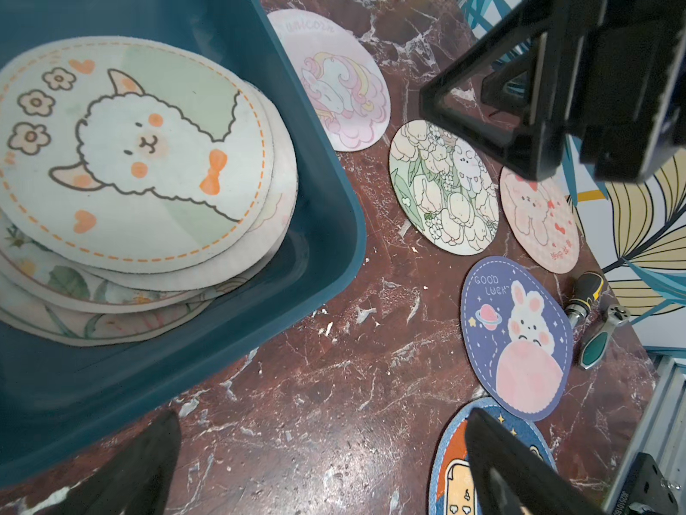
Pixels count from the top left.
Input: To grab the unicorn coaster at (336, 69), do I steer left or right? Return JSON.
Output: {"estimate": "right"}
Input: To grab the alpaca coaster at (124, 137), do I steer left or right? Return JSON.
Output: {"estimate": "left"}
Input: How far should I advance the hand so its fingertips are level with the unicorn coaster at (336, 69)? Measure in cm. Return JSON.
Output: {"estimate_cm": 34.5}
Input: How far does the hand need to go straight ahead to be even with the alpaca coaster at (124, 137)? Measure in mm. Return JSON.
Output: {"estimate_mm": 150}
